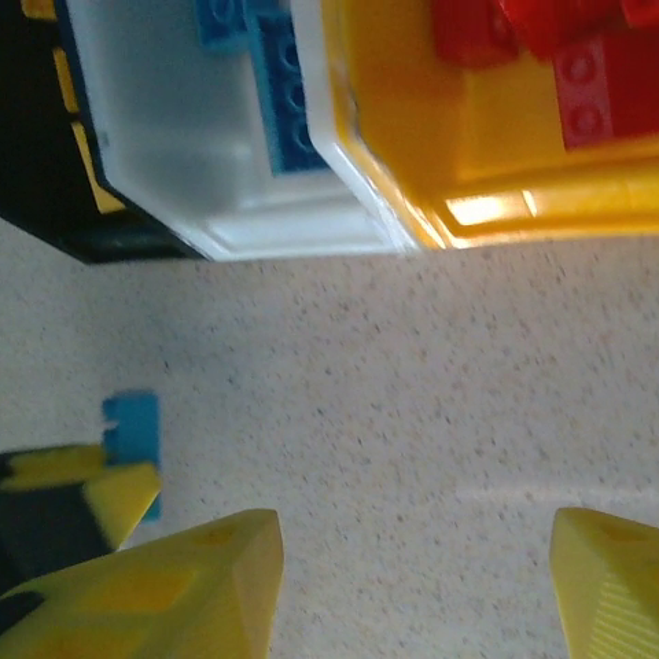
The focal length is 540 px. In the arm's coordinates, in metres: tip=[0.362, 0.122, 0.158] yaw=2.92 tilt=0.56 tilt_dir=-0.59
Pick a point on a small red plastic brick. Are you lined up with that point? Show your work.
Small red plastic brick: pixel (614, 76)
Spot straight below the gripper: (598, 336)
Offset right in the image ≈ 0.004 m
Offset up in the image ≈ 0.090 m
Image right, in the arm's axes = (cos(yaw), sin(yaw)) = (cos(2.92), sin(2.92)) = (-0.976, 0.220)
Image up, in the arm's axes = (-sin(yaw), cos(yaw)) = (-0.220, -0.976)
Move = offset right × image right + offset up × image up = 0.004 × (-0.976, 0.220) + 0.090 × (-0.220, -0.976) = (-0.024, -0.087) m
Target = tip + move = (0.362, 0.122) + (-0.024, -0.087) = (0.338, 0.035) m
Length of the move = √((-0.024)² + (-0.087)²) = 0.090 m
Lined up (within 0.02 m)? 0.090 ≥ 0.02, so no
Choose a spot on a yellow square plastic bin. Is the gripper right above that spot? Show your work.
Yellow square plastic bin: pixel (455, 147)
Spot straight below the gripper: (598, 336)
Offset right in the image ≈ -0.053 m
Offset up in the image ≈ 0.073 m
Image right, in the arm's axes = (cos(yaw), sin(yaw)) = (cos(2.92), sin(2.92)) = (-0.976, 0.220)
Image up, in the arm's axes = (-sin(yaw), cos(yaw)) = (-0.220, -0.976)
Move = offset right × image right + offset up × image up = -0.053 × (-0.976, 0.220) + 0.073 × (-0.220, -0.976) = (0.036, -0.083) m
Target = tip + move = (0.362, 0.122) + (0.036, -0.083) = (0.398, 0.039) m
Length of the move = √(0.036² + (-0.083)²) = 0.090 m
Lined up (within 0.02 m)? 0.090 ≥ 0.02, so no
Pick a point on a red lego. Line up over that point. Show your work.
Red lego: pixel (544, 24)
Spot straight below the gripper: (598, 336)
Offset right in the image ≈ -0.015 m
Offset up in the image ≈ 0.105 m
Image right, in the arm's axes = (cos(yaw), sin(yaw)) = (cos(2.92), sin(2.92)) = (-0.976, 0.220)
Image up, in the arm's axes = (-sin(yaw), cos(yaw)) = (-0.220, -0.976)
Move = offset right × image right + offset up × image up = -0.015 × (-0.976, 0.220) + 0.105 × (-0.220, -0.976) = (-0.008, -0.106) m
Target = tip + move = (0.362, 0.122) + (-0.008, -0.106) = (0.354, 0.016) m
Length of the move = √((-0.008)² + (-0.106)²) = 0.106 m
Lined up before the move (within 0.02 m)? 0.106 ≥ 0.02, so no
